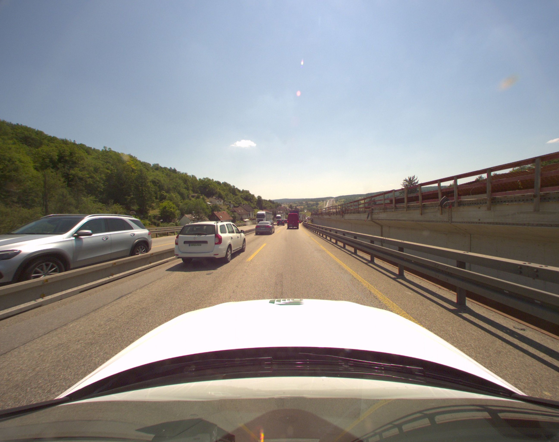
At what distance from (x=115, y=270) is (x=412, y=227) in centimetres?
1781

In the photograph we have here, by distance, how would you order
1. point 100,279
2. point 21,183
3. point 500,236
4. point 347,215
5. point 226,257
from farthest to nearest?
point 21,183
point 347,215
point 500,236
point 226,257
point 100,279

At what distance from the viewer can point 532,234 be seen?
803cm

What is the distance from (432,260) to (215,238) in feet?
18.5

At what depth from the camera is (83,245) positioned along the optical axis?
18.3 feet

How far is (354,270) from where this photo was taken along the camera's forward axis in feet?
20.9

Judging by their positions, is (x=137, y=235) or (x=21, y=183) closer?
(x=137, y=235)

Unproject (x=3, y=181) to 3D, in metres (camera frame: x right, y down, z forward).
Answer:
(-53.37, -7.14, 39.87)

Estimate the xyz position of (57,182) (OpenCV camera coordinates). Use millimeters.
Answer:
(-50859, -8224, 47155)

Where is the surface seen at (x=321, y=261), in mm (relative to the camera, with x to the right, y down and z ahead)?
(1426, 1526, 7839)

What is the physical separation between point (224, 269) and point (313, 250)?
211 inches

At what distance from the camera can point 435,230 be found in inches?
545

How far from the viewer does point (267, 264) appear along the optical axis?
7359 mm

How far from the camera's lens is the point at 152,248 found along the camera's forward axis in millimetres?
8442

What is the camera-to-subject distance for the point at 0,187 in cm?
3978

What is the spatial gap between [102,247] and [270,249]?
267 inches

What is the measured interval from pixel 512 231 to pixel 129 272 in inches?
555

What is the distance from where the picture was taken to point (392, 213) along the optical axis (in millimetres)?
17158

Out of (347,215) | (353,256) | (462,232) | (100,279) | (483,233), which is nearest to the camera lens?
(100,279)

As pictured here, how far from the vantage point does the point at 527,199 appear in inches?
302

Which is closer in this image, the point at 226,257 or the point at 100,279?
the point at 100,279

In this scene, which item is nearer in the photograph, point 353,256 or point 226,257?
point 226,257

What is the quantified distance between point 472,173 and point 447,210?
2.30 m
